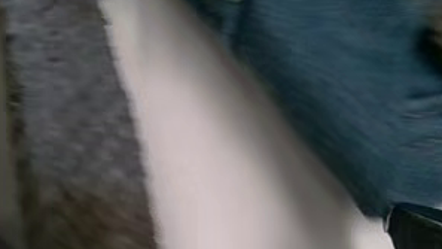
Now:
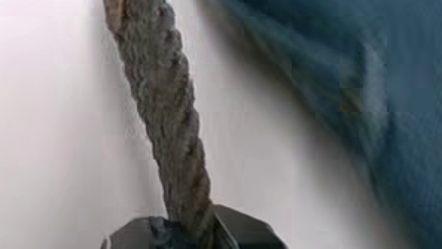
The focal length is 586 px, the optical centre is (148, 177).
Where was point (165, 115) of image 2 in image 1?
moved
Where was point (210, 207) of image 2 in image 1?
on the gripper
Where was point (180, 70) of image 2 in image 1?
moved
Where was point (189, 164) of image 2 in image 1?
moved
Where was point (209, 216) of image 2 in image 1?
on the gripper
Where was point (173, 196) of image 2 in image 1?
on the gripper
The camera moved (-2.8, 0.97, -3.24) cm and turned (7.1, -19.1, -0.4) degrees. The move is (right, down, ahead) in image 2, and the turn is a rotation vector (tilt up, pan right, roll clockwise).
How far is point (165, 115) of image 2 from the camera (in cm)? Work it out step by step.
In image 1: it moved, so can't triangulate
Estimated depth ≈ 8.8 cm
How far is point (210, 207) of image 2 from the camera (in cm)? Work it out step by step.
In image 1: it moves with the camera, so can't triangulate
Estimated depth ≈ 8.2 cm
